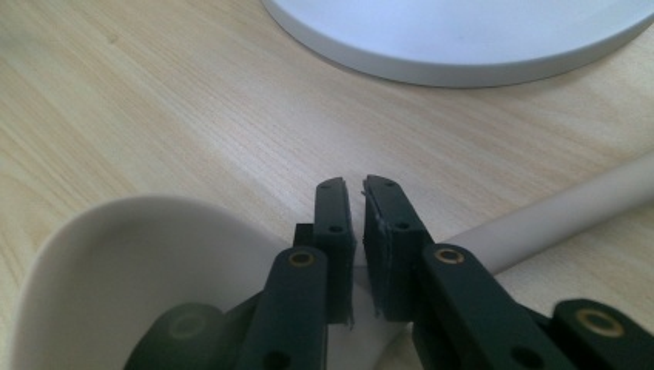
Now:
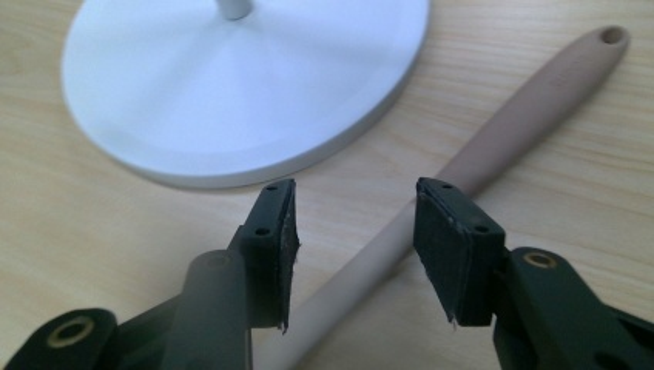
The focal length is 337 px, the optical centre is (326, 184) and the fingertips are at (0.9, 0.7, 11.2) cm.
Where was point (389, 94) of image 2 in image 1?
[622, 33]
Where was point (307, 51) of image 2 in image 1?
out of view
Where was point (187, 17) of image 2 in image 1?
out of view
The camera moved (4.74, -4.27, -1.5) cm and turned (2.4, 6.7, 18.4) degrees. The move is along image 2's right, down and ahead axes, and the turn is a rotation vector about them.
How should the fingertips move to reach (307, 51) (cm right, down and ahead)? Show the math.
Same point in image 1: out of view, so can't triangulate
Depth ~ 16.8 cm
Right of the camera = (x - centre x) * depth / focal length = (307 - 326) * 16.8 / 337 = -0.9 cm
Down from the camera = (y - centre y) * depth / focal length = (51 - 184) * 16.8 / 337 = -6.6 cm
From the fingertips = (right, down, depth) - fingertips = (-0.9, -6.6, 16.8) - (0.9, 0.7, 11.2) = (-1.8, -7.3, 5.6) cm
Between the fingers? no
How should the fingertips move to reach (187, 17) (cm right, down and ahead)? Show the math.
Same point in image 1: out of view, so can't triangulate
Depth ~ 18.9 cm
Right of the camera ~ -7.9 cm
Down from the camera ~ -9.5 cm
From the fingertips = (right, down, depth) - fingertips = (-7.9, -9.5, 18.9) - (0.9, 0.7, 11.2) = (-8.8, -10.2, 7.7) cm
Between the fingers? no
